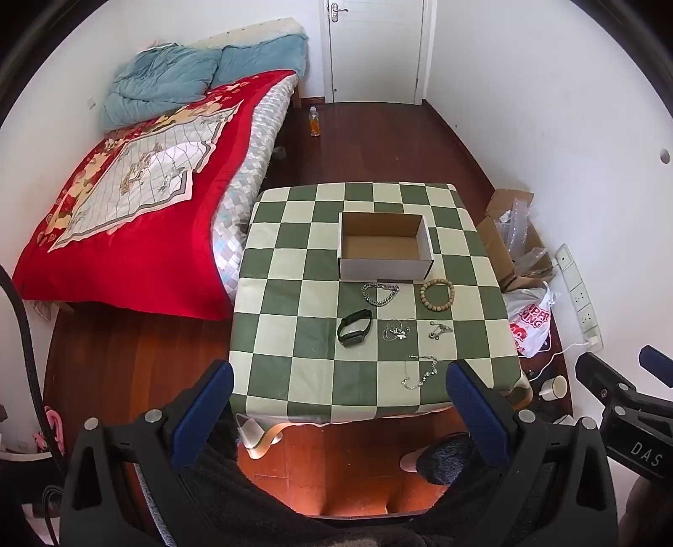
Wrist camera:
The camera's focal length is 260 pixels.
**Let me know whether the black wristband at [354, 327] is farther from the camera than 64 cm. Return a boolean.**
false

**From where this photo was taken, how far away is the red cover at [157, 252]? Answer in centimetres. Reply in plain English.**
The red cover at [157, 252] is at a depth of 53.5 cm.

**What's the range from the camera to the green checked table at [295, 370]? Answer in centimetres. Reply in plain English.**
Seen from the camera, the green checked table at [295, 370] lies at a depth of 42.1 cm.

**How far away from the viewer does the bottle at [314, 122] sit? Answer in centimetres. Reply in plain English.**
Along the camera's viewing axis, the bottle at [314, 122] is 151.2 cm out.

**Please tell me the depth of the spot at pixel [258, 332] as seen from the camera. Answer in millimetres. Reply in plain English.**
From where the picture was taken, the spot at pixel [258, 332] is about 457 mm away.

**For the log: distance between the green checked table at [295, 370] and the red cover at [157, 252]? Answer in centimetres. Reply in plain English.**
The green checked table at [295, 370] and the red cover at [157, 252] sit about 46.0 cm from each other.

